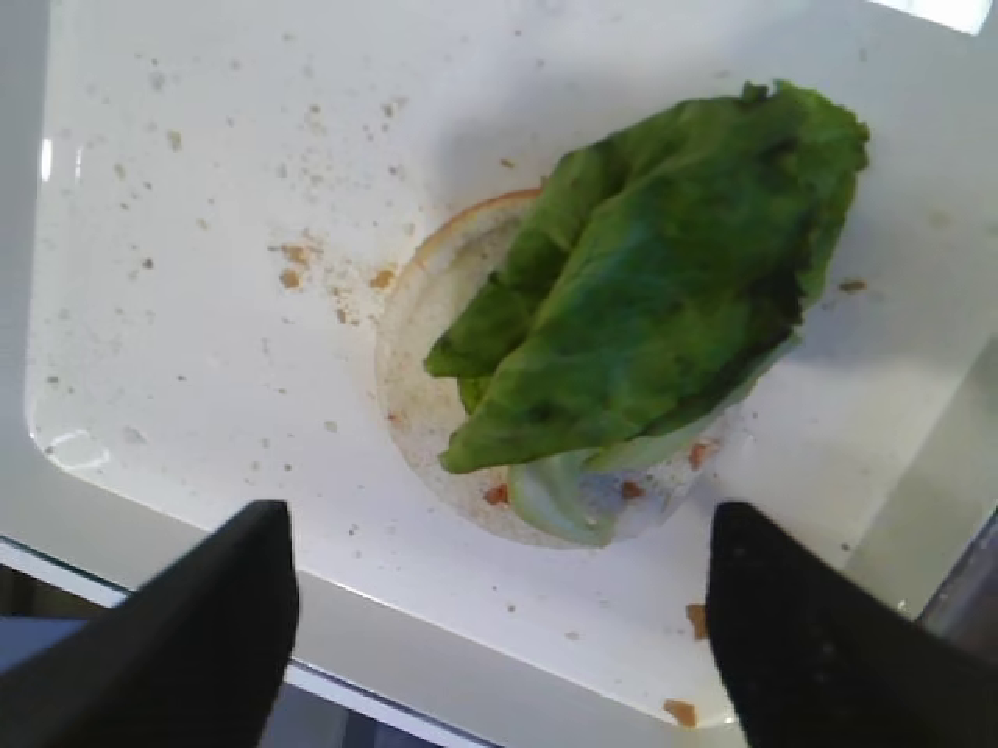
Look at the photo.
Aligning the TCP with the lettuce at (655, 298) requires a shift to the right.
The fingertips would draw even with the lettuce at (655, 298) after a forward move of 4.3 centimeters.
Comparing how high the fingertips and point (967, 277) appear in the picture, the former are lower.
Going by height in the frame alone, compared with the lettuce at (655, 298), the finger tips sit lower.
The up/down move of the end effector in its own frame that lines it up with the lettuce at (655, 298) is 2.9 centimeters up.
